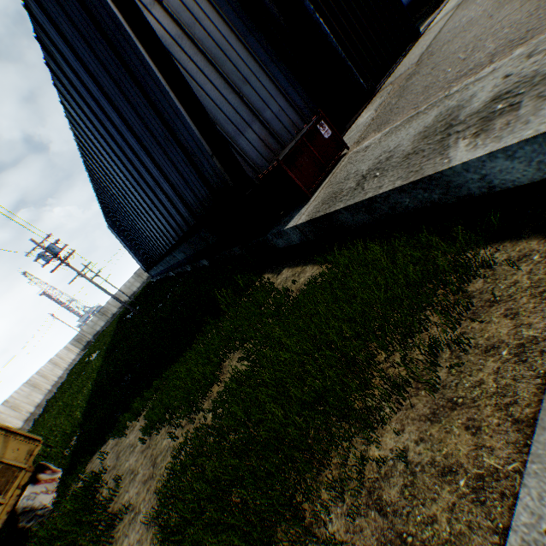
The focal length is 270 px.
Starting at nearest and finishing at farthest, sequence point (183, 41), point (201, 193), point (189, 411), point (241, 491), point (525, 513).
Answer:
point (525, 513)
point (241, 491)
point (189, 411)
point (183, 41)
point (201, 193)

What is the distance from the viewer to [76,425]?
11019 mm

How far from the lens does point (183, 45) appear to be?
277 inches

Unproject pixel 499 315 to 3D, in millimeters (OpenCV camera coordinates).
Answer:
(1954, 365, 2363)

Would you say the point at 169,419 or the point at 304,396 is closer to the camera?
the point at 304,396

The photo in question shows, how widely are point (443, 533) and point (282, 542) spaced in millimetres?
1250

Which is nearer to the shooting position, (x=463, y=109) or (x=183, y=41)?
(x=463, y=109)

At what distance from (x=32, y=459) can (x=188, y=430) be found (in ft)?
21.2

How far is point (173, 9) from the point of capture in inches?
274

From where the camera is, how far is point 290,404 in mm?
3260

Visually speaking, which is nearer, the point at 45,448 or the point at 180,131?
the point at 180,131

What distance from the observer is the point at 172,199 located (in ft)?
38.5

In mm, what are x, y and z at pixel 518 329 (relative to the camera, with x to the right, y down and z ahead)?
(1961, 448, 2189)

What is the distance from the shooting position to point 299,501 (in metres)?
2.47

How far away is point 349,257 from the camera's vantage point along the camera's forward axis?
172 inches

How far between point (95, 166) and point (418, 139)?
21.7 metres

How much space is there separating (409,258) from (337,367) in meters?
1.62

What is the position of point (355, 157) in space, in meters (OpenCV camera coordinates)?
(1.92, -2.69, 6.34)

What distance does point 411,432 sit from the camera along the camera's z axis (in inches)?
88.4

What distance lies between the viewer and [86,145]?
1769 cm

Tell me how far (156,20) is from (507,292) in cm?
920

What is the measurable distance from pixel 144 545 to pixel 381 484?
3.61 meters

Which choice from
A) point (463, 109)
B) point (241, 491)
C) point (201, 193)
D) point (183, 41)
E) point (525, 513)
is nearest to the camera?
point (525, 513)
